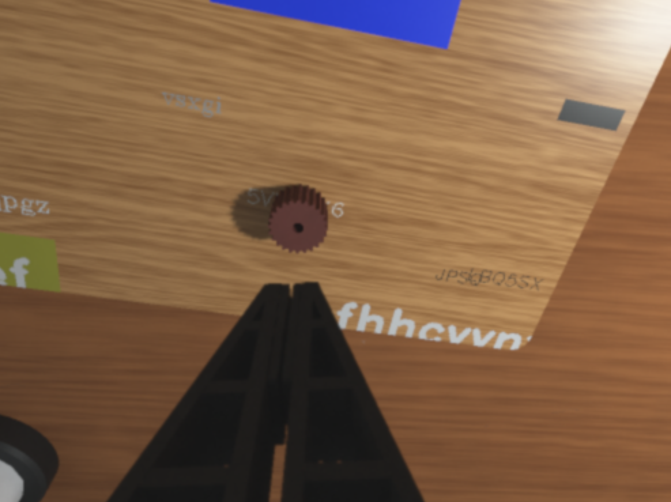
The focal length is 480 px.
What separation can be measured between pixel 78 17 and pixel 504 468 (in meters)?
0.408

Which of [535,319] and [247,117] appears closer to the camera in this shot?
[247,117]

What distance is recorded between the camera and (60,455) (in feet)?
1.191

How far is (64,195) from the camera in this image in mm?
256

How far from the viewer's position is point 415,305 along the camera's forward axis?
29.7 centimetres

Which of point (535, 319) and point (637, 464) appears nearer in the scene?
point (535, 319)

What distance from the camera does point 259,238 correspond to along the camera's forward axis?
27.1 cm

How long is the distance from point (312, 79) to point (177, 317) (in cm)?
16.8

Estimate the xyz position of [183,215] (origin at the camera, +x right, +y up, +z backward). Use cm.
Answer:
(-8.4, 2.0, -26.3)

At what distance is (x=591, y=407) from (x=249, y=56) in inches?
12.97

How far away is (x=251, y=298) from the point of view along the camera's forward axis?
0.292 m

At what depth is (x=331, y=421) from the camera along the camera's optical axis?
7.9 centimetres

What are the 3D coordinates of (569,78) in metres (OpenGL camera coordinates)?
(0.114, 0.084, -0.229)

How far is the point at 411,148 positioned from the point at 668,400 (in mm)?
276

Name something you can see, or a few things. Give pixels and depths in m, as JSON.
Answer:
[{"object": "gear", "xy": [296, 211], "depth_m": 0.239}]

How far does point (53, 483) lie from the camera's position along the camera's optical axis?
38.0 centimetres

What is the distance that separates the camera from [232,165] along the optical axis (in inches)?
9.80

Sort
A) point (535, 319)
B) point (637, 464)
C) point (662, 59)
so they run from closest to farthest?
1. point (662, 59)
2. point (535, 319)
3. point (637, 464)
